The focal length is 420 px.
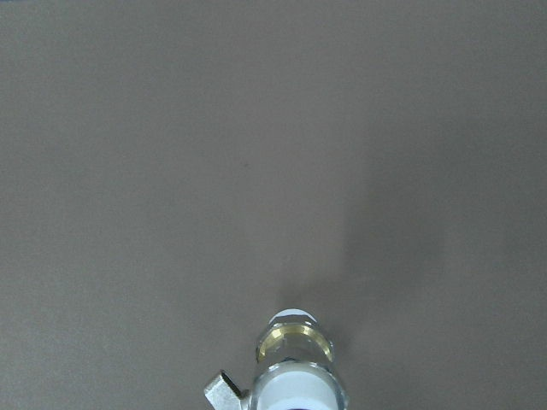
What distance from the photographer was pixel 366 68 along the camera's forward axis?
0.252m

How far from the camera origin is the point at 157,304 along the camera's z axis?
0.861ft

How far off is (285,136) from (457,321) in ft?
0.516

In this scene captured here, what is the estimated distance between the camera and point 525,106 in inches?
9.92

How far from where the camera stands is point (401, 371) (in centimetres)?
26.3

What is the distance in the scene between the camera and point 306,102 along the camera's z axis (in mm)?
254

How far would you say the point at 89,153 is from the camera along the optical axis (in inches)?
10.12

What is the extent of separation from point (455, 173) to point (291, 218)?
0.341ft

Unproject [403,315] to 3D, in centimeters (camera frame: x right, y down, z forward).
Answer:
(5.9, 6.9, 26.1)

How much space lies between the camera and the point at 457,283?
0.259m

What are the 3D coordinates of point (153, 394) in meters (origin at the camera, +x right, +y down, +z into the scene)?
(-0.100, 0.121, 0.266)

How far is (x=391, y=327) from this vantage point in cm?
26.1

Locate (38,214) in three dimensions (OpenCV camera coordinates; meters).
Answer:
(-0.170, 0.006, 0.260)

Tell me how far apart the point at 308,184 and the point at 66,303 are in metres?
0.171

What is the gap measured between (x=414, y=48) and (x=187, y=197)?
0.166 meters

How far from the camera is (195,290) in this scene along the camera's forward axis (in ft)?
0.858

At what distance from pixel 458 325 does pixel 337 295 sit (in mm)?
78

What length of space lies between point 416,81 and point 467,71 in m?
0.031
